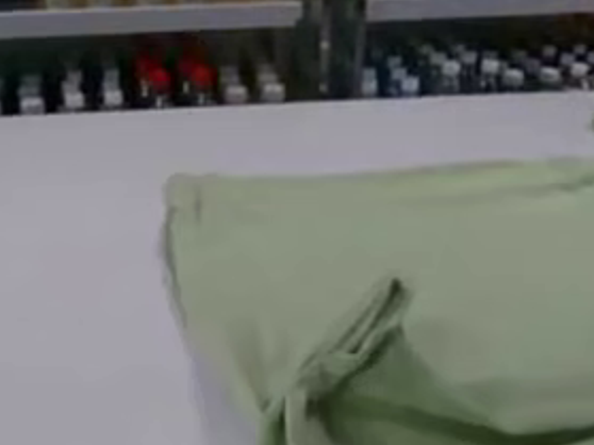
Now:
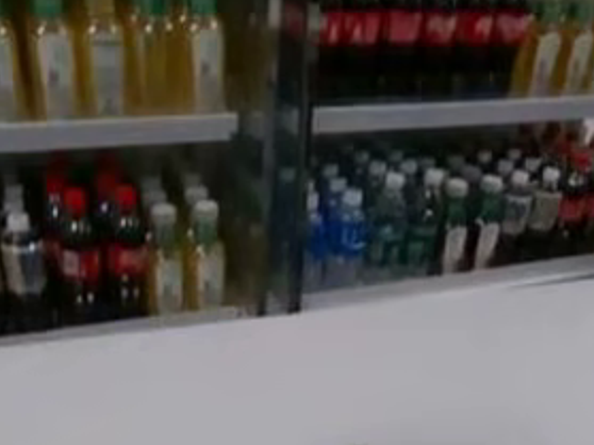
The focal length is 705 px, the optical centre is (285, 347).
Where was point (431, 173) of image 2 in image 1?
[487, 63]
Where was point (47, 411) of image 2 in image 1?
[95, 144]
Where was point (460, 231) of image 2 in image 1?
hidden
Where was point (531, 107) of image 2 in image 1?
out of view
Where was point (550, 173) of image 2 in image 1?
out of view
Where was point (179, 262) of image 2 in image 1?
hidden
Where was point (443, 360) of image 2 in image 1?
[378, 133]
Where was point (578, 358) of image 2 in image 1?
[483, 136]
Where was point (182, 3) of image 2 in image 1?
out of view
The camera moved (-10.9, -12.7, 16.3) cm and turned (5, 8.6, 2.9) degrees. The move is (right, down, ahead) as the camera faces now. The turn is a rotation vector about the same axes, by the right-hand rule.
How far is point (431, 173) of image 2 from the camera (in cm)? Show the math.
Same point in image 1: (487, 63)
Lens distortion: small
Without the rotation = (487, 63) rotated by (-5, -8.6, -2.9) degrees = (360, 133)
Shift in x = 360 - 431 = -71 px
Pixels from centre = 360 - 285 = 75 px
Depth = (focal length * move right - pixels from centre * move ahead) / shift = (705 * (-10.9) - 75 * 16.3) / (-71) = (-7684.5 - 1222.5) / (-71) = -8907 / (-71) = 125.5 cm
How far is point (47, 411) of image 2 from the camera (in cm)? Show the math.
Same point in image 1: (95, 144)
Lens distortion: small
Without the rotation = (95, 144) rotated by (-5, -8.6, -2.9) degrees = (-28, 213)
Shift in y = 213 - 411 = -198 px
Pixels from centre = 213 - 347 = -134 px
Depth = (focal length * move down - pixels from centre * move ahead) / shift = (705 * (-12.7) - (-134) * 16.3) / (-198) = (-8953.5 - (-2184.2)) / (-198) = -6769.3 / (-198) = 34.2 cm
